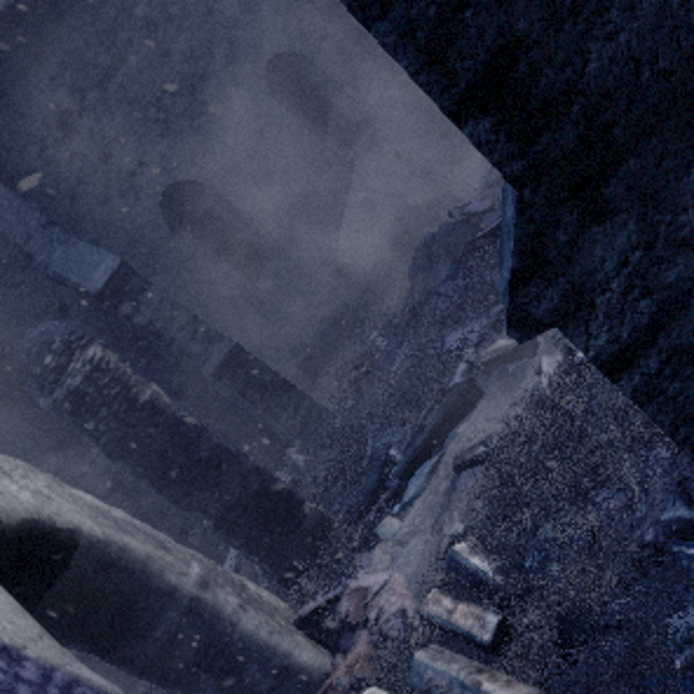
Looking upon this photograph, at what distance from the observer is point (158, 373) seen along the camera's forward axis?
40.0 ft

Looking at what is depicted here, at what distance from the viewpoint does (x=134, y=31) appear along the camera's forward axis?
517 inches

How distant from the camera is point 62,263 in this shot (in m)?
11.6

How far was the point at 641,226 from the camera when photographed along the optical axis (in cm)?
182

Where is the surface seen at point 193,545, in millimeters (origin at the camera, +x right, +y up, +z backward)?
(-2508, -3287, -12003)

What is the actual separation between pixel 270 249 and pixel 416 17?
1203cm

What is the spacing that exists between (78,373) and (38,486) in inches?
109

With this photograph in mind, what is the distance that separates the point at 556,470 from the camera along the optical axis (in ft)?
15.8

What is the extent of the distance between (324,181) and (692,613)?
1140 centimetres

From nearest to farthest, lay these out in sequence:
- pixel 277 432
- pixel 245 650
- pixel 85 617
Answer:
pixel 85 617
pixel 245 650
pixel 277 432

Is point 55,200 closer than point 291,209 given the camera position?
Yes

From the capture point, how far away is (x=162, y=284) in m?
12.8

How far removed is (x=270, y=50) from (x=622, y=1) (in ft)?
42.5

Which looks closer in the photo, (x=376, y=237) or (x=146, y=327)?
(x=146, y=327)

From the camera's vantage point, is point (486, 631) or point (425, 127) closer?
point (486, 631)

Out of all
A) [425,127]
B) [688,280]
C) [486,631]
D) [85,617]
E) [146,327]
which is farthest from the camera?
[425,127]

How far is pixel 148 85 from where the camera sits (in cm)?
1309

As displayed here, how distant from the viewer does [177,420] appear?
7.90 m

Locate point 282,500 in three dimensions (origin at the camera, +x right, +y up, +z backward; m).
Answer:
(-0.68, -1.66, -7.83)

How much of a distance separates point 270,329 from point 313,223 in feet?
6.53

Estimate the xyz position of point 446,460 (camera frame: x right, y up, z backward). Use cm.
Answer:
(101, -117, -742)

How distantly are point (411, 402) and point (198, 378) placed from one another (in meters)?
4.70

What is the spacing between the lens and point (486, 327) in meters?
8.48
